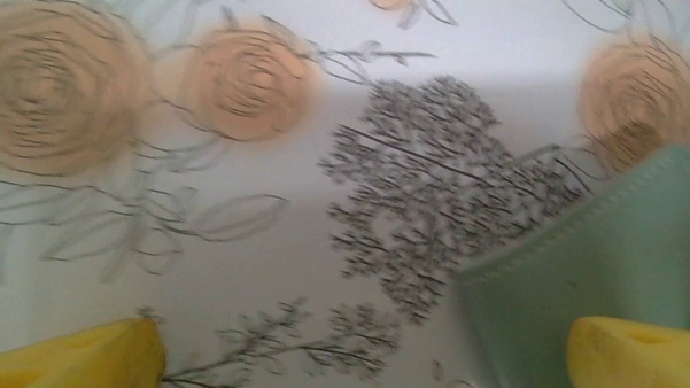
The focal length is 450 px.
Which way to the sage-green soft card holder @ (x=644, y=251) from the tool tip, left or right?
right

